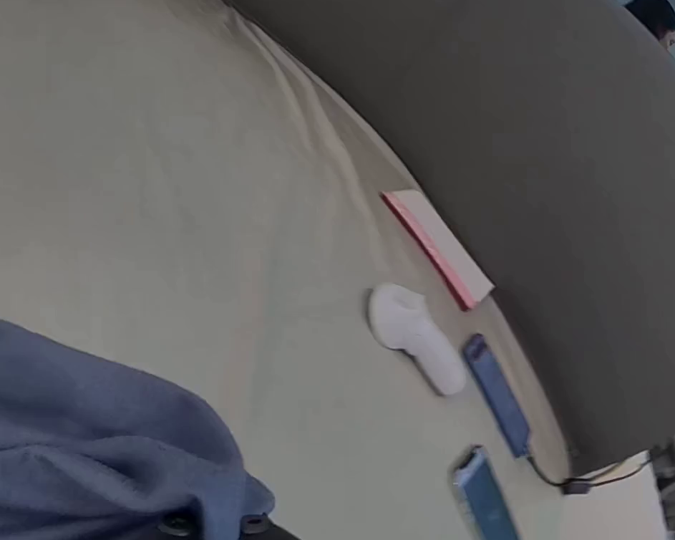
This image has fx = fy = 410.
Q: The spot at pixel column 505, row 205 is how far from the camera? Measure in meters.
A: Around 0.628m.
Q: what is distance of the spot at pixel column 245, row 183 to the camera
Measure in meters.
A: The depth is 0.377m.
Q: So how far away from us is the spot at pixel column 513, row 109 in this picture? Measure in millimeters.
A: Somewhere near 587mm.
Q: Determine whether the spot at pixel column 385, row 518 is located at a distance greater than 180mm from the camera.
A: Yep.
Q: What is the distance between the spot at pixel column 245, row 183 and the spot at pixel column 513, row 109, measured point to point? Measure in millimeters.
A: Roughly 456mm.
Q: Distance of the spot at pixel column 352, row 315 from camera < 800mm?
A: Yep.
